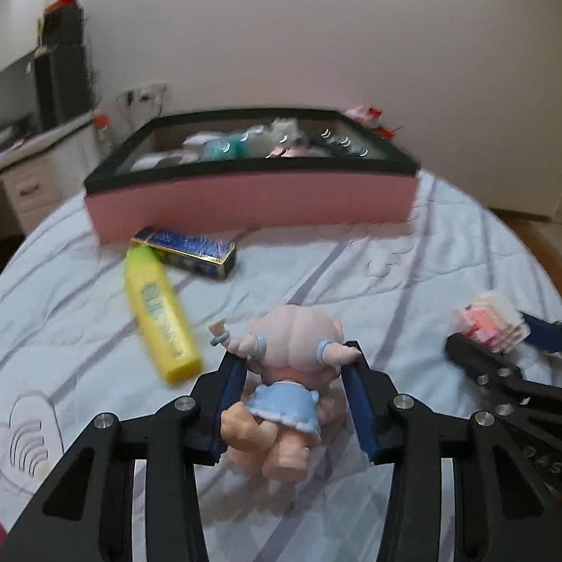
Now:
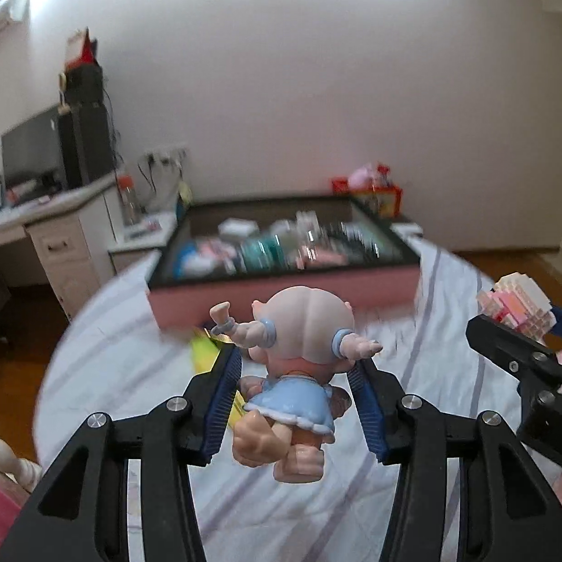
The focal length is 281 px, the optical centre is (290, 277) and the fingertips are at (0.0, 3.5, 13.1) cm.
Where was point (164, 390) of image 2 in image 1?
[86, 313]
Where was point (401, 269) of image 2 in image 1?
[394, 178]
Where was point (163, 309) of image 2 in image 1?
[103, 217]
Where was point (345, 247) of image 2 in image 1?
[327, 152]
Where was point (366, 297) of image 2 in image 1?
[351, 207]
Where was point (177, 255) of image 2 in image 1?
[129, 162]
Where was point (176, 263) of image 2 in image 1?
[126, 166]
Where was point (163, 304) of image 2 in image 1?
[103, 211]
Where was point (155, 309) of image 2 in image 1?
[95, 217]
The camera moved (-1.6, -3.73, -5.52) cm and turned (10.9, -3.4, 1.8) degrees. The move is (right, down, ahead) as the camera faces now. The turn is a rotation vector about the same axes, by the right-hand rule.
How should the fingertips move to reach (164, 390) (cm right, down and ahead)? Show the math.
Same point in image 1: (86, 313)
Lens distortion: too large to triangulate
Depth: about 19.4 cm
Right of the camera: about -10.0 cm
Down from the camera: about 9.0 cm
Offset = (right, down, depth) - fingertips = (-10.0, 9.0, 19.4) - (0.0, 3.5, 13.1) = (-10.0, 5.5, 6.3) cm
Between the fingers? no
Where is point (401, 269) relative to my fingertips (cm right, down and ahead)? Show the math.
Same point in image 1: (394, 178)
Lens distortion: too large to triangulate
Depth: about 26.7 cm
Right of the camera: about 11.2 cm
Down from the camera: about -0.8 cm
Offset = (right, down, depth) - fingertips = (11.2, -0.8, 26.7) - (0.0, 3.5, 13.1) = (11.2, -4.3, 13.6) cm
Between the fingers? no
